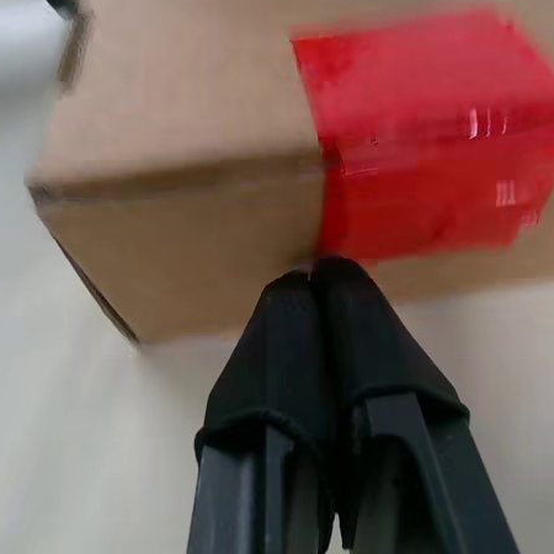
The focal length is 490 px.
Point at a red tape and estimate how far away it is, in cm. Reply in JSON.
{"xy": [451, 129], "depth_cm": 7.4}
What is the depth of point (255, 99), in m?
0.08
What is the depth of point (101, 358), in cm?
11.8
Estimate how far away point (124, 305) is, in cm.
10.1
